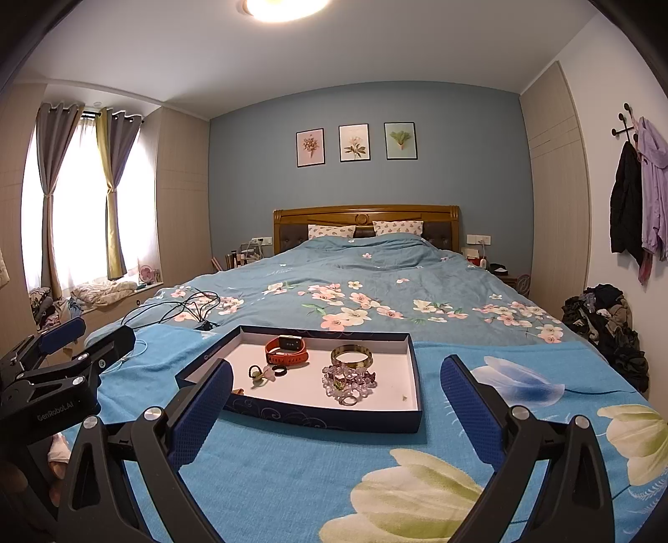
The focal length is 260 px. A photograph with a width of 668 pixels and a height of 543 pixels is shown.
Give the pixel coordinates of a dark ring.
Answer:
[279, 369]

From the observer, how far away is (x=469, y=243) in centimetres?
217.2

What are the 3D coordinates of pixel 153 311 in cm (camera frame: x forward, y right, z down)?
(84.6, -73.2, 8.8)

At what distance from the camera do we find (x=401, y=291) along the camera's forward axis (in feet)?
3.491

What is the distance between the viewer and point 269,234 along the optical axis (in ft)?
8.697

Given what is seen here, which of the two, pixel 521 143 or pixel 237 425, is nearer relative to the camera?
pixel 237 425

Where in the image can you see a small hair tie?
(258, 372)

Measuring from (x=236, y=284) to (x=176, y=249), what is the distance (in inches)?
65.45

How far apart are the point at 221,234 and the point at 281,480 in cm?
304.3

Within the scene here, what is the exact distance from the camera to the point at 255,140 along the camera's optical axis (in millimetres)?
2417

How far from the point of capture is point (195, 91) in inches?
66.40

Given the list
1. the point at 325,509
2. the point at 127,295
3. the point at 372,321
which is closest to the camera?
the point at 325,509

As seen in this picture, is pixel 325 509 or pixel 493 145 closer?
pixel 325 509

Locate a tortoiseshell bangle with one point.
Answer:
(351, 356)

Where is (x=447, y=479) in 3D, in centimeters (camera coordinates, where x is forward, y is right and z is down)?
(16.0, 9.6, 16.3)

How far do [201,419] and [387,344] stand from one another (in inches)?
13.72

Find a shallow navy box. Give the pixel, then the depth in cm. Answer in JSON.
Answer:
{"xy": [292, 411], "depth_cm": 24.1}

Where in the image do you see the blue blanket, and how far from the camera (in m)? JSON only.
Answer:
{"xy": [292, 472], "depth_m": 0.185}

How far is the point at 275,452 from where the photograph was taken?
0.208m

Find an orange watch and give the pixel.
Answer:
(287,351)

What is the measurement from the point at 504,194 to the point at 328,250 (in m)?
1.795

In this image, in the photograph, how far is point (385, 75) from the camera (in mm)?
1827

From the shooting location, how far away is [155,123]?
1757 mm
